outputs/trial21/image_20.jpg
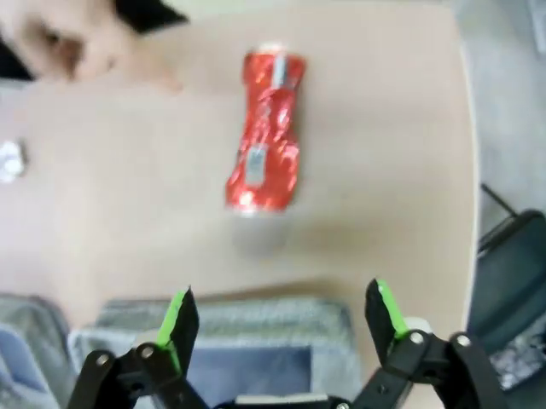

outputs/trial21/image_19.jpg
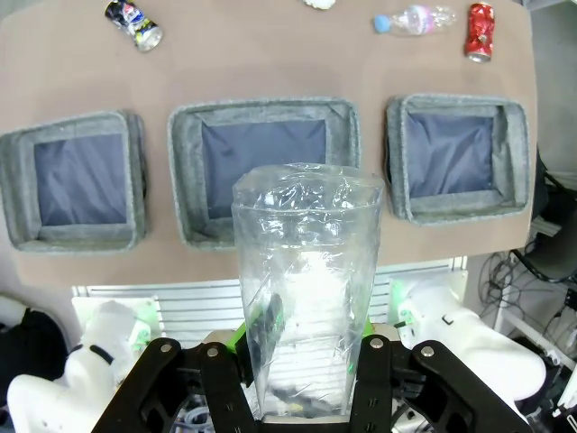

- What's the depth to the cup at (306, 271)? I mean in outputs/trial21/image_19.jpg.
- 3.9 inches
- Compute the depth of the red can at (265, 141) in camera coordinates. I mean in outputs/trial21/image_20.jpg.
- 8.9 inches
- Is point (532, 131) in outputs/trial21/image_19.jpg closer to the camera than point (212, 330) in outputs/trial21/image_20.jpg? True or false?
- False
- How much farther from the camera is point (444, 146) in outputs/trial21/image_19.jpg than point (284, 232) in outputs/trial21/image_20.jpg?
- 11.5 inches
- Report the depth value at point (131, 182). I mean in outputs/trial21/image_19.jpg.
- 17.5 inches
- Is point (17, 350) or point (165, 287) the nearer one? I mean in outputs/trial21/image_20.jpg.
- Point (165, 287)
